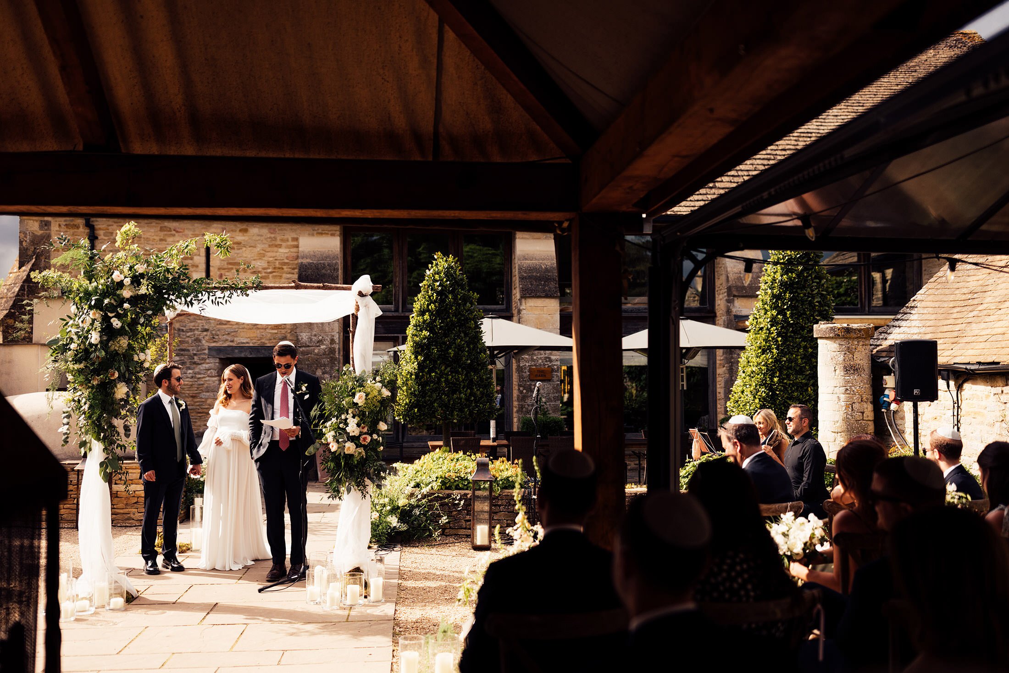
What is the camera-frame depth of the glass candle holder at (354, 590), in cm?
585.5
